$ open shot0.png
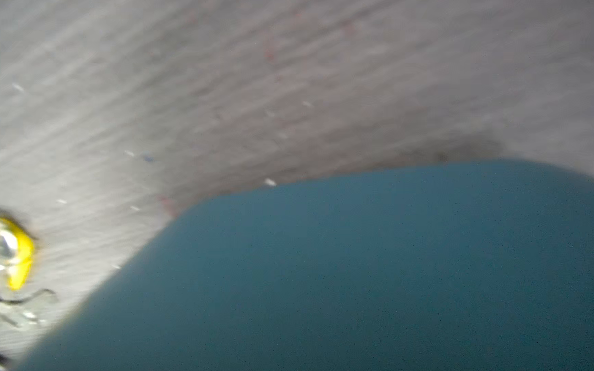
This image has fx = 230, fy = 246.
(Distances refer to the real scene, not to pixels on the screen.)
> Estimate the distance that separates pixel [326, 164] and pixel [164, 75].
approx 5.4 cm
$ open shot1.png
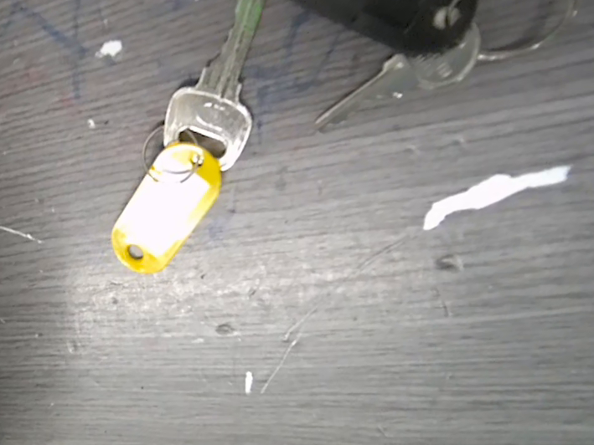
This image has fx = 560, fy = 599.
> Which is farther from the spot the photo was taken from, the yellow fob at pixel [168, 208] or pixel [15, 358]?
Pixel [15, 358] is deeper.
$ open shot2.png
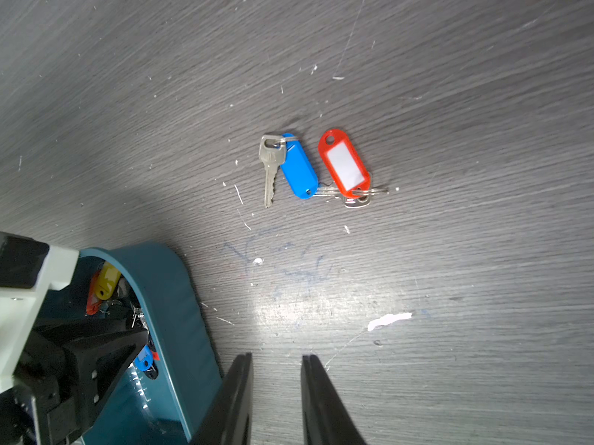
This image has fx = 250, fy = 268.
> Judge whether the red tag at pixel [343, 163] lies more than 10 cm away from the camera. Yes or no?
Yes.
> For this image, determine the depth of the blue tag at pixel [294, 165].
Roughly 18.7 cm from the viewpoint.
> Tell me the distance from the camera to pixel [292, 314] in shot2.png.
That's 22.1 cm.
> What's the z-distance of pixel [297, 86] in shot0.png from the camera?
Around 6.4 cm.
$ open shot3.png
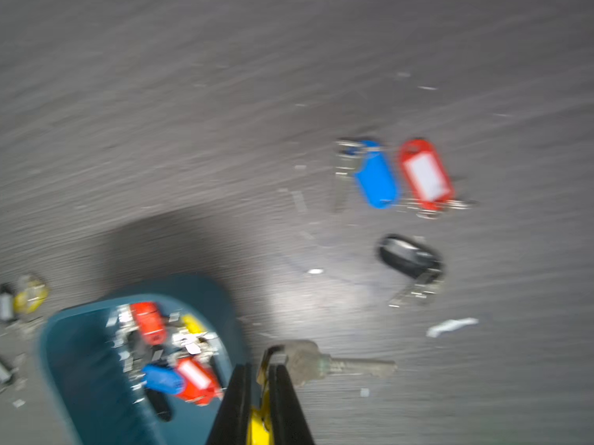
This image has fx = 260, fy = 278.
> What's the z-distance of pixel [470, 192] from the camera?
About 20.0 cm.
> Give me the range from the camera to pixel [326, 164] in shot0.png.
Roughly 7.2 cm from the viewpoint.
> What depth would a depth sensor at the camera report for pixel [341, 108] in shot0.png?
Maybe 6.5 cm.
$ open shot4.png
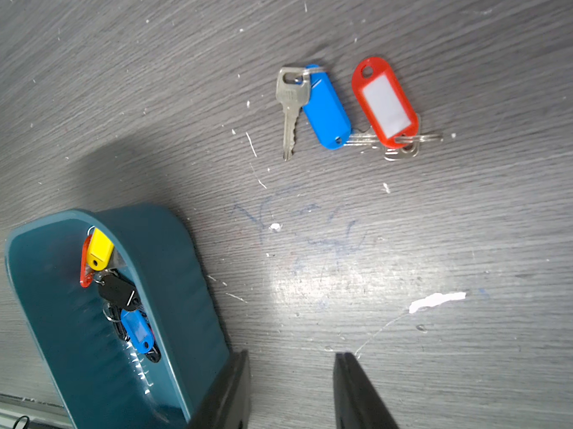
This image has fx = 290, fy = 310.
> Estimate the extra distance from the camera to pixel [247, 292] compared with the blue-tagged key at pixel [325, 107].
I'd say 7.6 cm.
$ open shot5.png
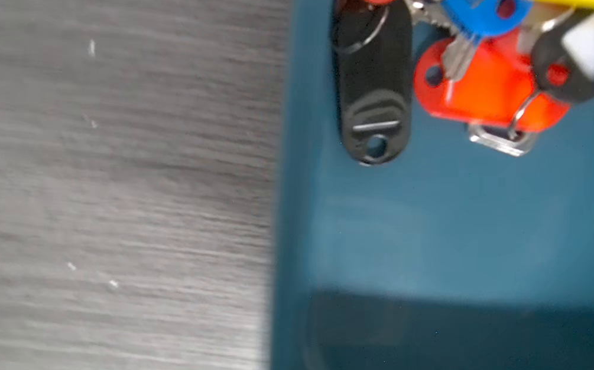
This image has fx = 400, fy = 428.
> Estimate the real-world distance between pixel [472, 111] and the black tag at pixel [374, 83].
About 3.2 cm.
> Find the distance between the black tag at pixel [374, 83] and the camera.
I'd estimate 11.2 cm.
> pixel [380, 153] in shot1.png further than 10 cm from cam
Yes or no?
Yes.
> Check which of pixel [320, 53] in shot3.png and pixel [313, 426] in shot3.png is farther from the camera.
Pixel [313, 426] in shot3.png, I'd say.
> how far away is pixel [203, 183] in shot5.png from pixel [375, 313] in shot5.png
The distance is about 7.2 cm.
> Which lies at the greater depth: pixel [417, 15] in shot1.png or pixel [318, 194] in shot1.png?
My answer is pixel [318, 194] in shot1.png.
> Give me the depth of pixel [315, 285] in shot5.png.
13.0 cm.
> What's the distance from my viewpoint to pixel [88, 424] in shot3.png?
20.8 cm.
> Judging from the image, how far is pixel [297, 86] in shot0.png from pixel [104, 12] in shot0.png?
My estimate is 5.5 cm.
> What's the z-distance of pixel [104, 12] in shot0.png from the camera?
Roughly 6.0 cm.
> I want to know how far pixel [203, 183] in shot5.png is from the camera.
It's about 12.9 cm away.
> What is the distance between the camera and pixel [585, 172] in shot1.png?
Approximately 17.0 cm.
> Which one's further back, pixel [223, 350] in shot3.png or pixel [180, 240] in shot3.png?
That would be pixel [180, 240] in shot3.png.
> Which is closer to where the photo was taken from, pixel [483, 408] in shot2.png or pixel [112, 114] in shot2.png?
Pixel [483, 408] in shot2.png, by the look of it.
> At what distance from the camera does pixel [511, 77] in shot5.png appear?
11.9 cm, roughly.
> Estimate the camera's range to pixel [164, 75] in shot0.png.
6.6 cm, roughly.
